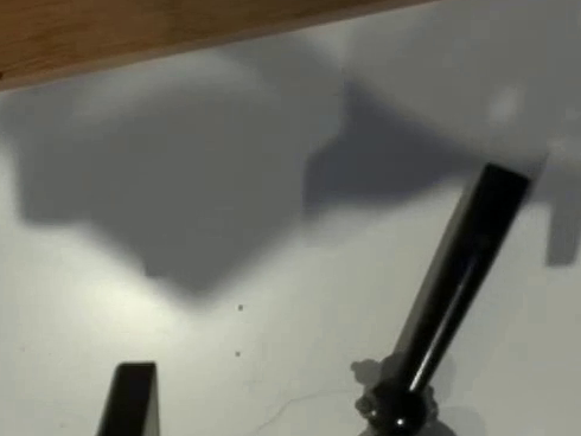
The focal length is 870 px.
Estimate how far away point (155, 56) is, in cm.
18.9
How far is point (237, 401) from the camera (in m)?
0.216
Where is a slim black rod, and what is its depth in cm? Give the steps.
Location: (485, 216)
Opposite edges: (401, 388), (507, 170)
Size in pixels = √((507 - 401)² + (388 - 170)²) = 242 px
True size ≈ 5.6 cm
Distance = focal length · true size / size in pixels = 870 · 5.6 / 242 = 20.1 cm
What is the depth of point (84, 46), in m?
0.926
